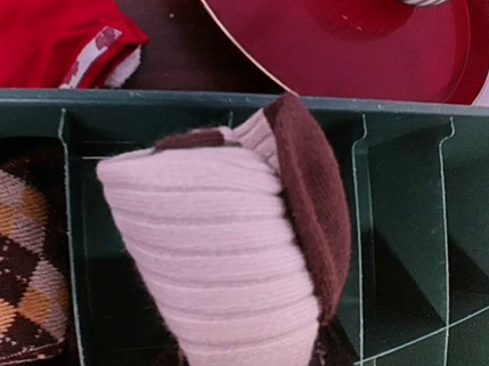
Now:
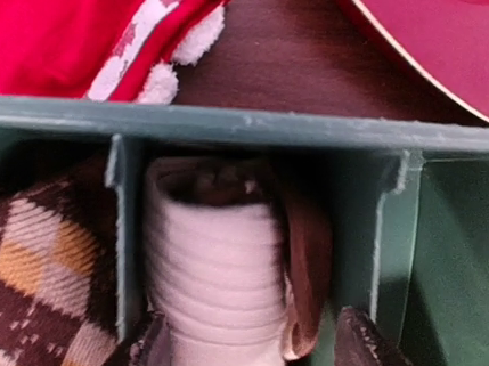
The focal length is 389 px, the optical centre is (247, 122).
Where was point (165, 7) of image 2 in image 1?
[99, 50]
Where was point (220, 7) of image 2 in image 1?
[138, 49]
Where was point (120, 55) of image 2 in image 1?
[67, 82]
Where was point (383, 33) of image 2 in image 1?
[252, 62]
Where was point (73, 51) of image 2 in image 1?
[36, 79]
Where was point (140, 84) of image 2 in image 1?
hidden
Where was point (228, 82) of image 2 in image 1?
hidden
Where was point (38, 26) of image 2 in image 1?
[11, 61]
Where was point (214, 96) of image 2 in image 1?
hidden
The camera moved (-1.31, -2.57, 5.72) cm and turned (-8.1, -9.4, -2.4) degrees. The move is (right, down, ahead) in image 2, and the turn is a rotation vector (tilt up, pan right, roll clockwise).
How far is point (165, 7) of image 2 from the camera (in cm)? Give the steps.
In image 1: (99, 50)
Lens distortion: too large to triangulate
Estimated depth ≈ 12.6 cm
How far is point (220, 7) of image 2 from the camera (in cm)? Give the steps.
In image 1: (138, 49)
Lens distortion: too large to triangulate
Estimated depth ≈ 13.6 cm
